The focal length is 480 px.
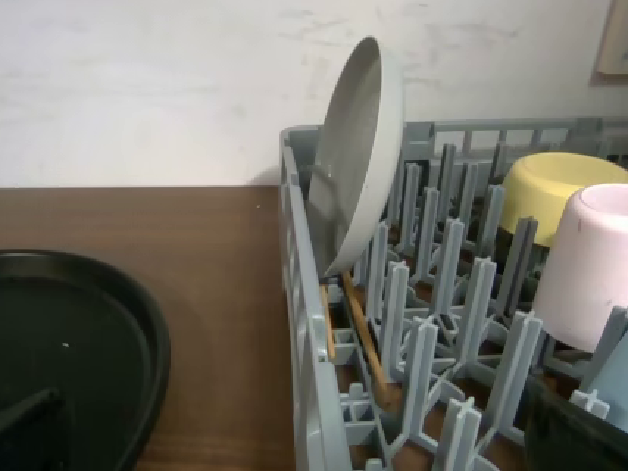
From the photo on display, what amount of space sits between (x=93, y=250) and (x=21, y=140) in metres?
0.24

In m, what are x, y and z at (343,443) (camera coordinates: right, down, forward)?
(0.010, 0.072, 0.163)

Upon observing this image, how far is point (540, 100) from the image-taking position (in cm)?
58.8

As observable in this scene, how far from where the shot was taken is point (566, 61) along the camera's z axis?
568 millimetres

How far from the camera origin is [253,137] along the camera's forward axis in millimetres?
603

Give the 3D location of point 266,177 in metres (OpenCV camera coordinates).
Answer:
(-0.062, -0.076, 0.627)

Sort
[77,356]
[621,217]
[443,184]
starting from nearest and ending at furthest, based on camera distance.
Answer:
1. [621,217]
2. [77,356]
3. [443,184]

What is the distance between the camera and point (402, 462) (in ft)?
0.86

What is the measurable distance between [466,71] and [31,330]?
1.726ft

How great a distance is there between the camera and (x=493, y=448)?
269mm

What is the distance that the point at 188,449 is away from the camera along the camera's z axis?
0.28 m

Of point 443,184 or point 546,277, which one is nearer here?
point 546,277

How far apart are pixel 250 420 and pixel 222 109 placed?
0.40 metres

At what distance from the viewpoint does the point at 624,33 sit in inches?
21.75

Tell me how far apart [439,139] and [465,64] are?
4.08 inches

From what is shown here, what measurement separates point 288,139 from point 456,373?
27.2 cm

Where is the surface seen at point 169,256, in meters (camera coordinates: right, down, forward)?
(-0.143, 0.021, 0.469)

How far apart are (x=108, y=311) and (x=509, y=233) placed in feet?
1.11

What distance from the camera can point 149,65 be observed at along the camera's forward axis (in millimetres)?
563

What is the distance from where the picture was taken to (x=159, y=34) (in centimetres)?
54.8

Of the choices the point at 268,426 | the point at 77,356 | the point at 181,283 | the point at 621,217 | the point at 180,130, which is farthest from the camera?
the point at 180,130

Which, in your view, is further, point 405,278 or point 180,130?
point 180,130
